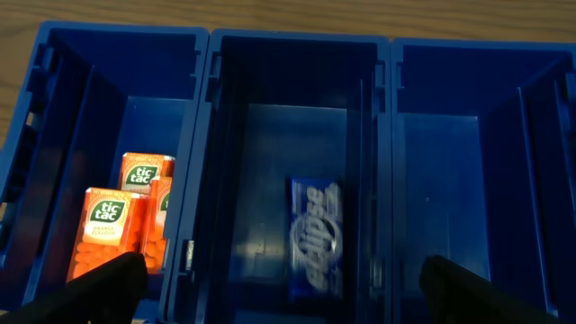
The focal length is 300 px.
Q: How far ahead of your fingertips is the blue gum pack seen at (313, 236), counting only the way the gripper faces?
A: Around 3 in
Q: The blue gum pack seen at (313, 236) right of the gripper?
A: Yes
